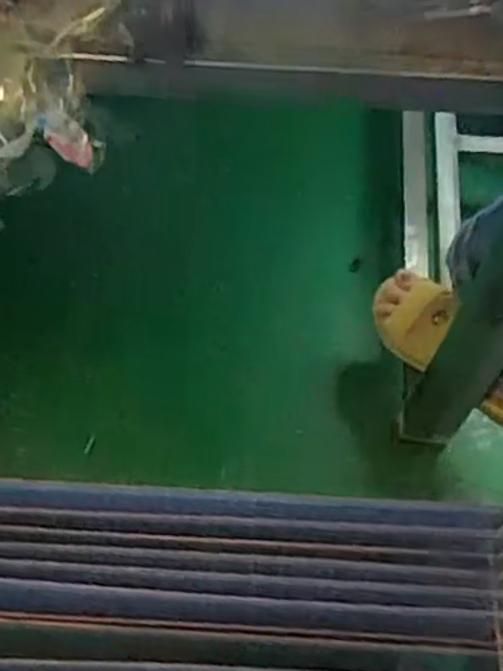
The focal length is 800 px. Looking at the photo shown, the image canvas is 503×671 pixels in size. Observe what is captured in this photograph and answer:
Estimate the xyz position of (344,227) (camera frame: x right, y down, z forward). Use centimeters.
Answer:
(11.9, -13.7, 103.6)

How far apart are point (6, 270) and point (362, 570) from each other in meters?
0.619

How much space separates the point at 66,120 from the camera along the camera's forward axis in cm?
45.2

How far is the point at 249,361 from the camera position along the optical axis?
3.593 feet

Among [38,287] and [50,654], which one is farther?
[38,287]

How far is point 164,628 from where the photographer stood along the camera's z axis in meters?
0.586

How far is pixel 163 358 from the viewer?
3.577 ft

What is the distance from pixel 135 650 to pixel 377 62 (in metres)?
0.434

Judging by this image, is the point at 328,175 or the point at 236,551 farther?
the point at 328,175

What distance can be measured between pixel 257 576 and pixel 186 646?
74 millimetres

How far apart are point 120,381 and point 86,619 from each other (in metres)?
0.533

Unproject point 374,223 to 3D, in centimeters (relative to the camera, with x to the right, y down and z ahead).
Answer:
(15.7, -14.3, 103.9)

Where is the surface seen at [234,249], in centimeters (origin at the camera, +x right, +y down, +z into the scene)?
(-2.2, -11.1, 103.4)

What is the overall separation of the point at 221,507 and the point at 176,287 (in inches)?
18.60

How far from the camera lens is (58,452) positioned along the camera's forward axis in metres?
1.100

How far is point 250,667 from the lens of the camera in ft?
1.889

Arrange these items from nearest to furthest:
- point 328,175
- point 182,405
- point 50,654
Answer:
point 50,654
point 328,175
point 182,405

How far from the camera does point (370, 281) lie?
1077 mm

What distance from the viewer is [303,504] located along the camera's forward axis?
63.6 cm

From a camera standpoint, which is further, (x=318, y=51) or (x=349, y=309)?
(x=349, y=309)

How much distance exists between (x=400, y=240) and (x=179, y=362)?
1.102 feet

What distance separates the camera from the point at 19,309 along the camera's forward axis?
1034mm

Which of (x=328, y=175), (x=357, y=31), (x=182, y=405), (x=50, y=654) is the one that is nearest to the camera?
(x=357, y=31)
